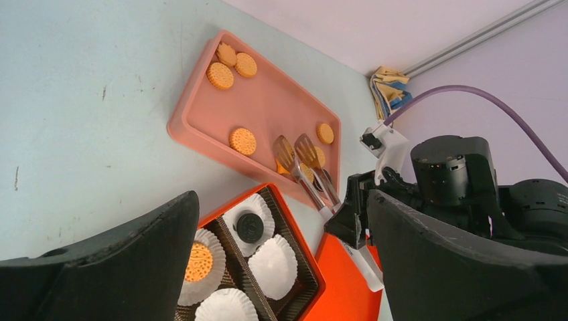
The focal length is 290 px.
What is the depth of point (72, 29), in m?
0.372
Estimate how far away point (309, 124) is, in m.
0.627
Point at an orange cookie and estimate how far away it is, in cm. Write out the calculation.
Pixel: (245, 66)
Edge pixels: (245, 53), (245, 77)
Size in the image = 77 - 53 = 24 px
Actual size: about 4.7 cm
Depth = focal length * actual size / size in the image = 290 * 4.7 / 24 = 56.8 cm
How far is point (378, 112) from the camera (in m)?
0.913
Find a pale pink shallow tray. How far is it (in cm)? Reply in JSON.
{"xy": [266, 105], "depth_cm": 55.5}
